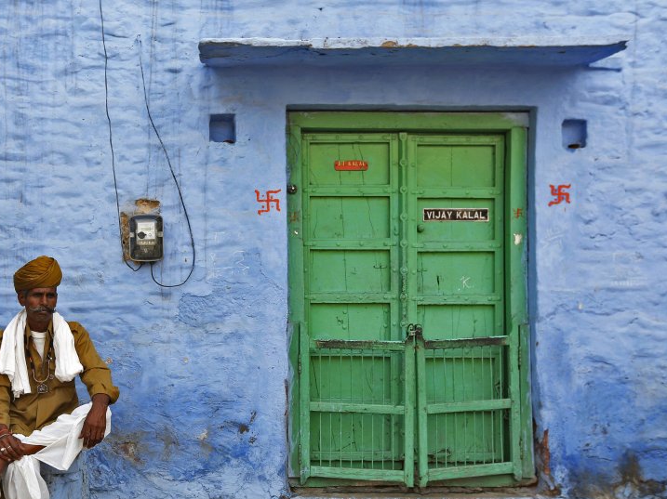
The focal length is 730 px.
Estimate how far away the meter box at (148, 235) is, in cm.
393.0
